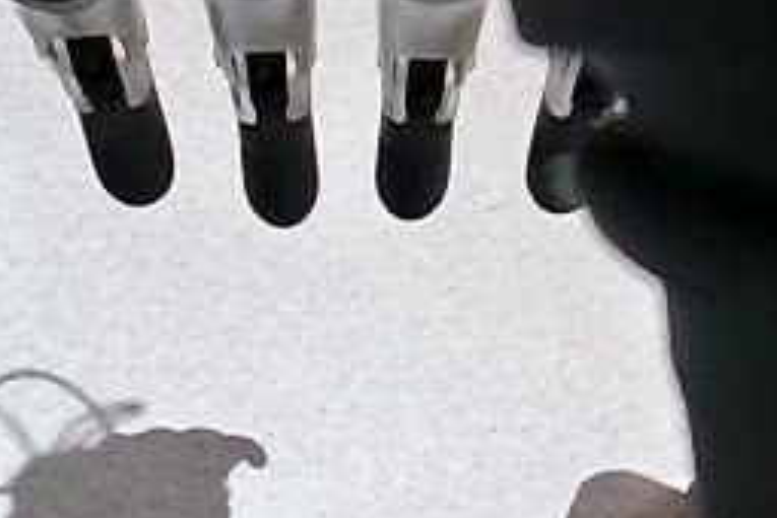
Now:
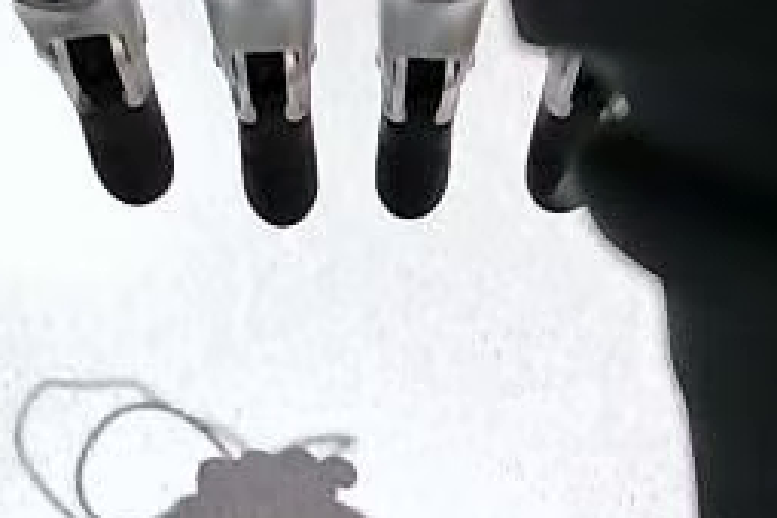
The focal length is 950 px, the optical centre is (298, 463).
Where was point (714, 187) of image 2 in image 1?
on the gripper
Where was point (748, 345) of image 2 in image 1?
on the gripper
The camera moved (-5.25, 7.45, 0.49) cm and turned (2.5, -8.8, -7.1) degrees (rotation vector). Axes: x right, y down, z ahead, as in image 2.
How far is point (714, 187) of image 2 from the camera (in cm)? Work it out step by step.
Same point in image 1: it moves with the camera, so can't triangulate
Depth by eye ≈ 5.8 cm
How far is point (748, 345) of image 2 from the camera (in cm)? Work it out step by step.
Same point in image 1: it moves with the camera, so can't triangulate
Depth by eye ≈ 6.1 cm
